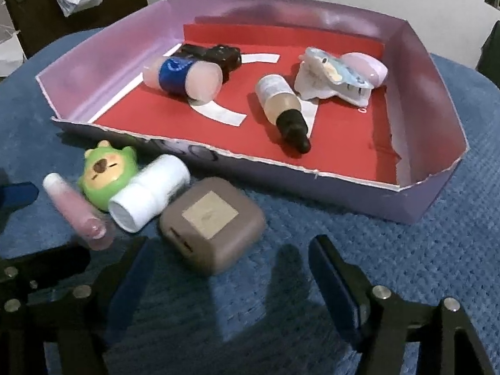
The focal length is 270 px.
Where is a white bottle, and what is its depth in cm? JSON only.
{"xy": [148, 199], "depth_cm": 13.6}
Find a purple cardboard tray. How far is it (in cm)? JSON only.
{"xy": [434, 112], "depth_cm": 13.1}
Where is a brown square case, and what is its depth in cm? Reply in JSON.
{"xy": [213, 225], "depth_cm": 13.4}
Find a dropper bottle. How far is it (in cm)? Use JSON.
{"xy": [282, 105], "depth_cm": 18.8}
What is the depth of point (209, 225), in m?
0.13
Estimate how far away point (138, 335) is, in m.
0.11
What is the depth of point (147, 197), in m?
0.14
